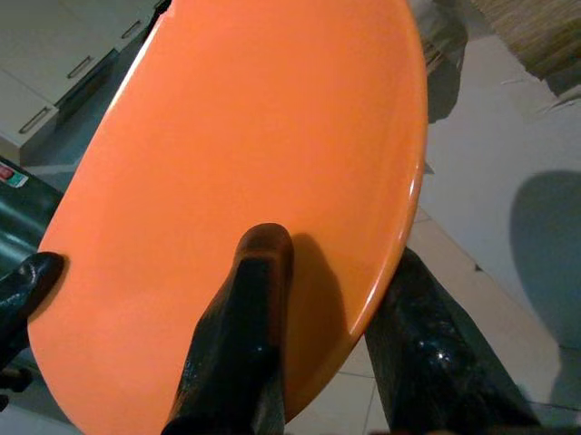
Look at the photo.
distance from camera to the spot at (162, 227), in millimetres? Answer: 168 millimetres
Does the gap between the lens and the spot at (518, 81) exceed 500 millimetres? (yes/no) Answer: no
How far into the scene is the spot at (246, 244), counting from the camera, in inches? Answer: 3.5 inches
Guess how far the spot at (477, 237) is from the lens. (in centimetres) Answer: 56.1 centimetres
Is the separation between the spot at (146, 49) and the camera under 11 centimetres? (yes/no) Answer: no
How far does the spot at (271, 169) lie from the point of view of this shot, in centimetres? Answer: 13.0 centimetres
